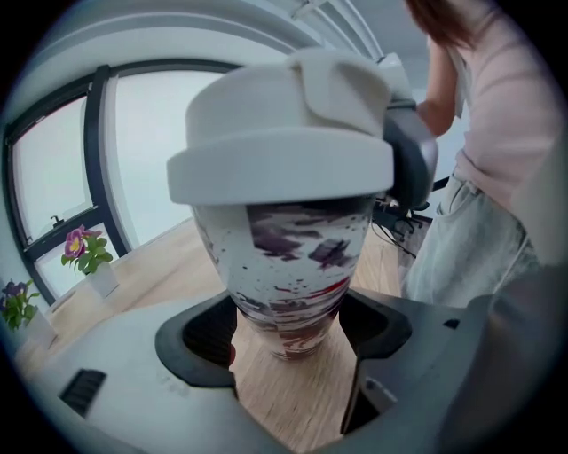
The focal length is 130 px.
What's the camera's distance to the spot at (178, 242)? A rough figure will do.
0.35m.
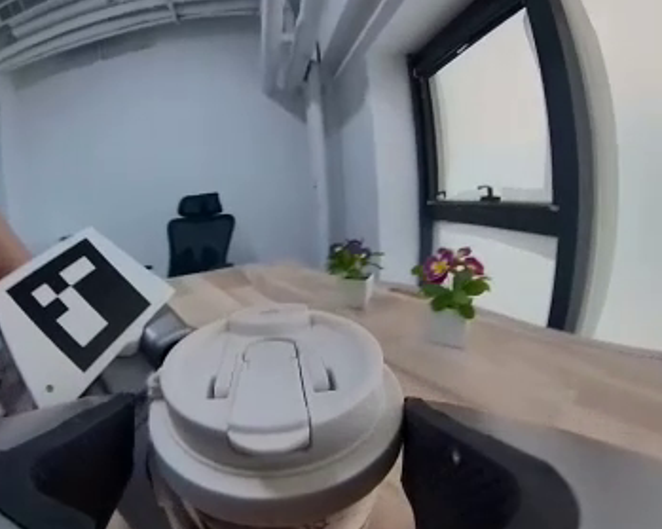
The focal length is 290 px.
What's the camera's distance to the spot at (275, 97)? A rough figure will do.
2.32m.
